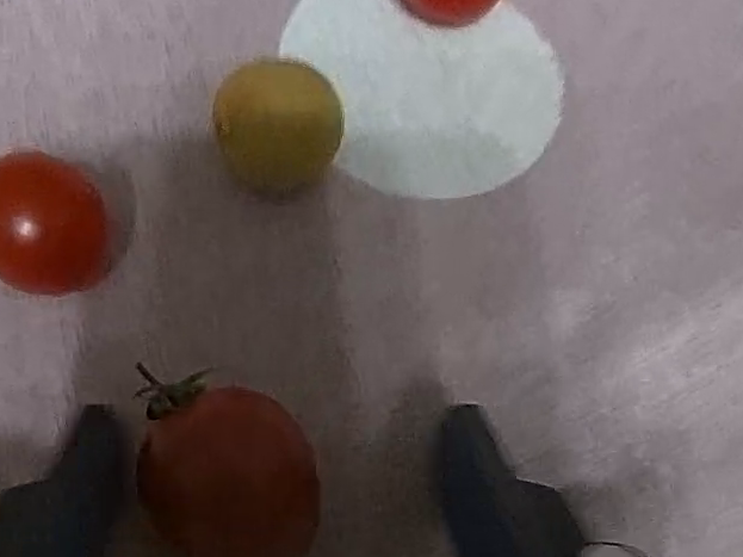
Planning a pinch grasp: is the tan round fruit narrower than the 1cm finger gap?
Nope.

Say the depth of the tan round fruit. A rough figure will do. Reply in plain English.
Close to 14cm.

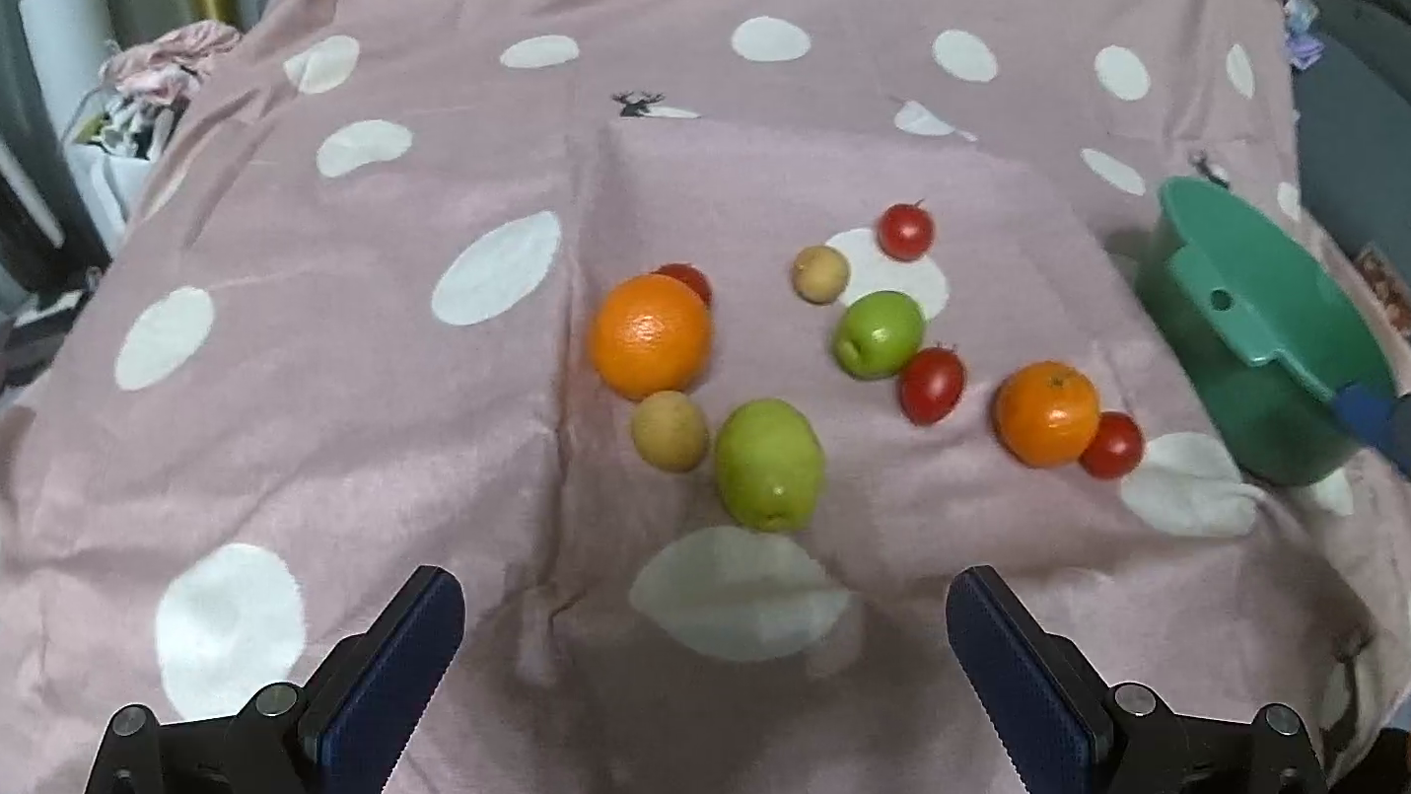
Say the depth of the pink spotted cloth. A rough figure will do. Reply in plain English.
Close to 23cm.

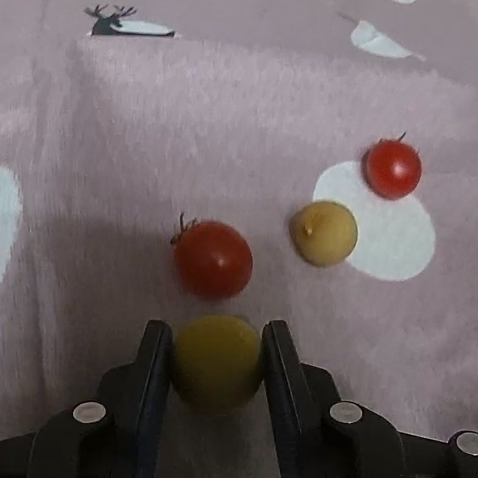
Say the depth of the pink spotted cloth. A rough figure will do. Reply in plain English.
Close to 17cm.

